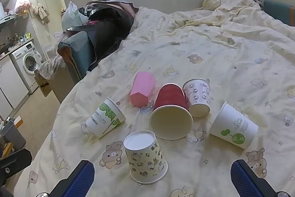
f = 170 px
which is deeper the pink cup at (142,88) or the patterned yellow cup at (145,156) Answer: My answer is the pink cup.
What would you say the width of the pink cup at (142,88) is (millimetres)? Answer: Around 55 millimetres across.
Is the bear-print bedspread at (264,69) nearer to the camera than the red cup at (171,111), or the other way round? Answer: The red cup is nearer the lens.
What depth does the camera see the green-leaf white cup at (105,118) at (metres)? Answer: Roughly 0.360 metres from the viewpoint.
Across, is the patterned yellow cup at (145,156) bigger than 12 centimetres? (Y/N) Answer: N.
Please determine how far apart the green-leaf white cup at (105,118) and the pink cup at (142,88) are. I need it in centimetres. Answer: It comes to 13.1 centimetres.
